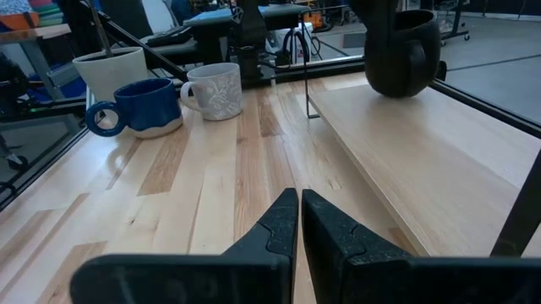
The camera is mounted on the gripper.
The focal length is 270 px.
Q: Suppose a hand passes sideways just in front of the lens, blocking the dark handle @ (416, 51) later than the blue mug @ (145, 108). From which side, left or right, did it enter?
A: left
B: right
A: A
Q: Is pulling the blue mug @ (145, 108) to the left in the photo a way to move it away from the dark handle @ (416, 51)?
A: no
B: yes
A: B
Q: In a NumPy image array indexed as img[row, col] with row 0 at the top, is the row index of the dark handle @ (416, 51) larger than that of the blue mug @ (145, 108)?
A: no
B: yes
A: A
